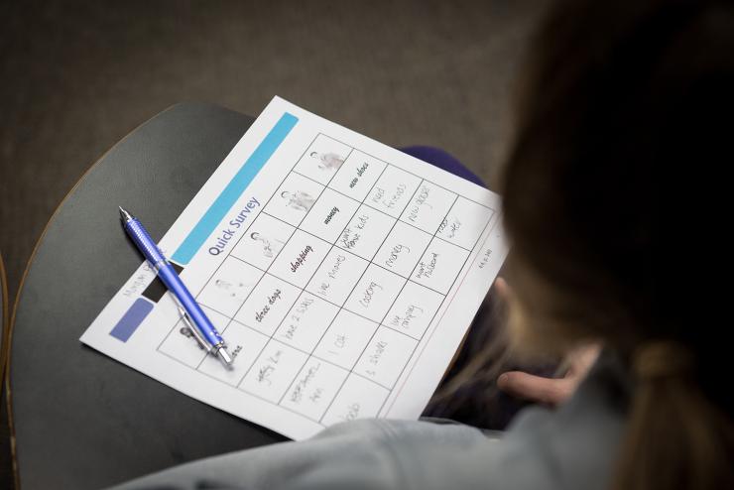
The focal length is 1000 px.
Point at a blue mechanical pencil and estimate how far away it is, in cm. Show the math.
Pixel: (178, 291)
Edge pixels: (120, 207), (229, 366)
Size in the image = √((229 − 120)² + (366 − 207)²) = 193 px
Actual size ≈ 13.9 cm
Distance = focal length × actual size ÷ size in the image = 1000 × 13.9 ÷ 193 = 72.0 cm
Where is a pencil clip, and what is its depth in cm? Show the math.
Pixel: (194, 330)
Edge pixels: (179, 306), (208, 352)
Size in the image = √((208 − 179)² + (352 − 306)²) = 54 px
Actual size ≈ 3.9 cm
Distance = focal length × actual size ÷ size in the image = 1000 × 3.9 ÷ 54 = 72.2 cm
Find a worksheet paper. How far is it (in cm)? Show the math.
Pixel: (312, 279)
Edge pixels: (83, 341), (500, 222)
Size in the image = √((500 − 83)² + (341 − 222)²) = 434 px
Actual size ≈ 32.3 cm
Distance = focal length × actual size ÷ size in the image = 1000 × 32.3 ÷ 434 = 74.4 cm
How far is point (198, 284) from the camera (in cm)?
73.6
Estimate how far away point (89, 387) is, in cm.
70.0
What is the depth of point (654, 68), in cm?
48.2
